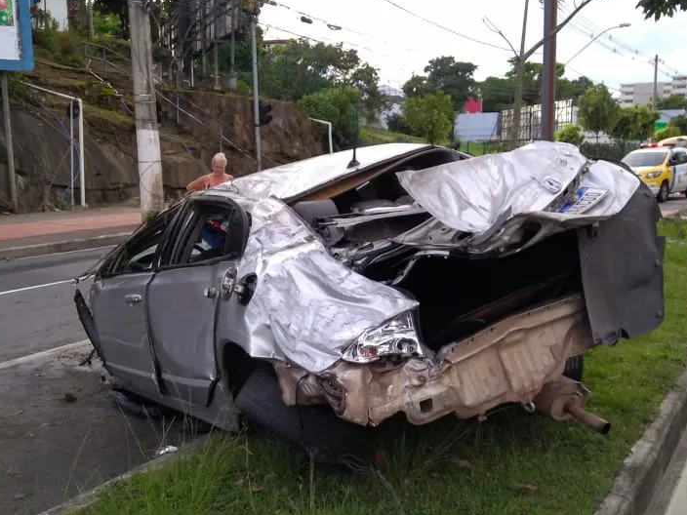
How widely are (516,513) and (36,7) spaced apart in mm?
30728

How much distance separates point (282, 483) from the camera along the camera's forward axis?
12.9ft

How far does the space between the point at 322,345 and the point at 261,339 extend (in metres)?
0.41

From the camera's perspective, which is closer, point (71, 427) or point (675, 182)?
point (71, 427)

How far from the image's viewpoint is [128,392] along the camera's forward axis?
5754mm

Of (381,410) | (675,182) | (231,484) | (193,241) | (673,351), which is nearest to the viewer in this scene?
(381,410)

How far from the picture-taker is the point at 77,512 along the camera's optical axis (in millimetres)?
3703

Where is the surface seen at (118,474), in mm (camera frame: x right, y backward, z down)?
(-1278, -4514, 1235)

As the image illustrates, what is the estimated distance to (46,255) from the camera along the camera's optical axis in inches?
588

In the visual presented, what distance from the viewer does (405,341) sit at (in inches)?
133

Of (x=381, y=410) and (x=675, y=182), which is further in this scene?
(x=675, y=182)

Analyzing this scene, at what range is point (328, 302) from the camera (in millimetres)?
3656

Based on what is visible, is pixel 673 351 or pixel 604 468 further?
pixel 673 351

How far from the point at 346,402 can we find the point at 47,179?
2047 centimetres

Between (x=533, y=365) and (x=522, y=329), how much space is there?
0.65 feet

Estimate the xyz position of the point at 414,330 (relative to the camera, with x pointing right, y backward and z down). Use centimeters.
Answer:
(31, -344, 32)

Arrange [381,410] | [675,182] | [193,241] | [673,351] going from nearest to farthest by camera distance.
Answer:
1. [381,410]
2. [193,241]
3. [673,351]
4. [675,182]

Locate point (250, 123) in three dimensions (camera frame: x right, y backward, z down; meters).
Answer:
(-3.47, -30.27, -4.99)

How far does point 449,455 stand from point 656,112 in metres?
58.0

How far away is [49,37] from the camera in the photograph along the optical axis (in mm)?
27064

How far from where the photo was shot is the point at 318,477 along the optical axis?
398 centimetres

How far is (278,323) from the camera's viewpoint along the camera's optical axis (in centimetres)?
370

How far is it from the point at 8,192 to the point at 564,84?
206ft
